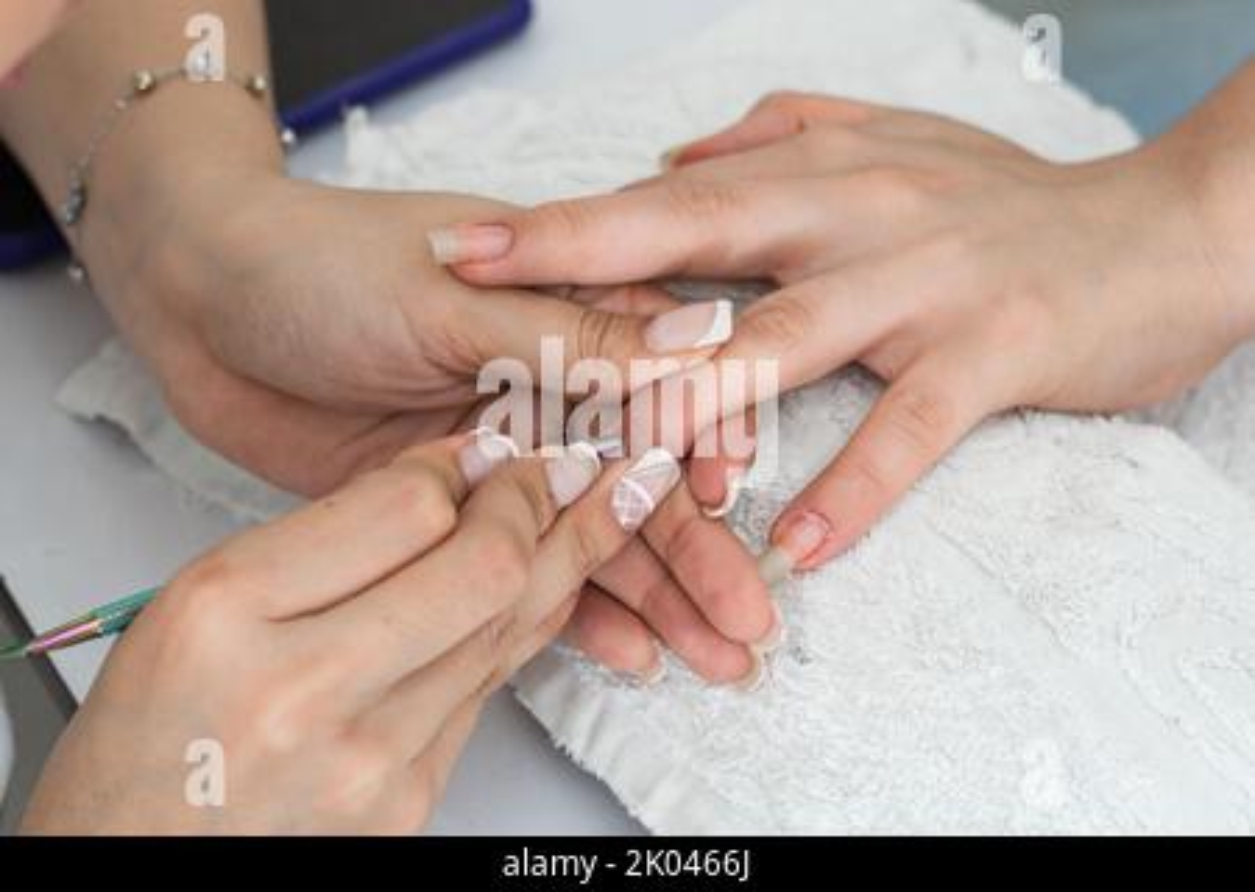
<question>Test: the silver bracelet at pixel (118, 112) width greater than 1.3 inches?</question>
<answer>yes</answer>
